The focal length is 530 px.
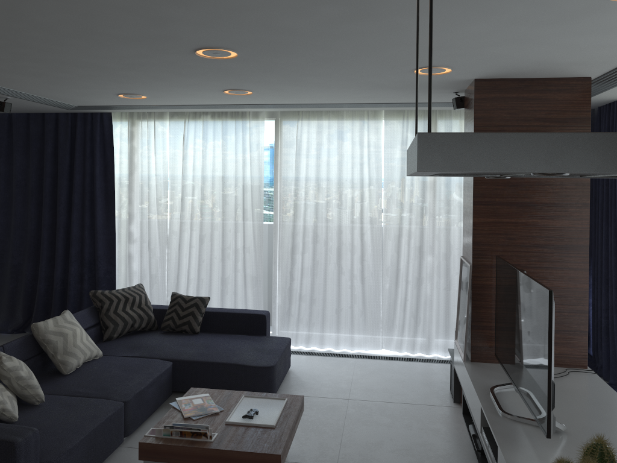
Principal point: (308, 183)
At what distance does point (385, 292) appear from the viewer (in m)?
5.61

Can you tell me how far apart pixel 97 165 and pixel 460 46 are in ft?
14.8

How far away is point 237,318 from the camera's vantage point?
5.22 m

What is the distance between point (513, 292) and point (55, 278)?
198 inches

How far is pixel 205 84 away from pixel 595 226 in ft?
12.9

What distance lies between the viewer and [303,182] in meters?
5.77

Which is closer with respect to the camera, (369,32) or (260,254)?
(369,32)

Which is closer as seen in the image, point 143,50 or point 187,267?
point 143,50

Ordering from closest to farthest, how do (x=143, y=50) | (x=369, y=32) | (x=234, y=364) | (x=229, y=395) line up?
(x=369, y=32) → (x=143, y=50) → (x=229, y=395) → (x=234, y=364)

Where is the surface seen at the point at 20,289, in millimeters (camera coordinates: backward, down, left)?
(-6206, 1225, 3362)

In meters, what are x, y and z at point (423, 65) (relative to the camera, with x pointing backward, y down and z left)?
(-3.44, -0.77, -0.75)

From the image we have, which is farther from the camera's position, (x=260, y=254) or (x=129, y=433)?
(x=260, y=254)

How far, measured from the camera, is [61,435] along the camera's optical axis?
3057mm

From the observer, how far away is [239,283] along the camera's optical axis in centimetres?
591

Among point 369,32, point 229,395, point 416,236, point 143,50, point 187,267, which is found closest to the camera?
point 369,32

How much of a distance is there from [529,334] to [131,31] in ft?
8.65

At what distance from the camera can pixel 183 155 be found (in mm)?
5928

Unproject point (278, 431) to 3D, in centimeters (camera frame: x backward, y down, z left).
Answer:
(-309, 143, 18)

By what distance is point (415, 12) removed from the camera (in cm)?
238

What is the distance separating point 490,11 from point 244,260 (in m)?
4.11

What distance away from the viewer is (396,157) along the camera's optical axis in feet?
18.4

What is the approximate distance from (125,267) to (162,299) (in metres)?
0.58

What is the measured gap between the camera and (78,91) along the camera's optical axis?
464cm
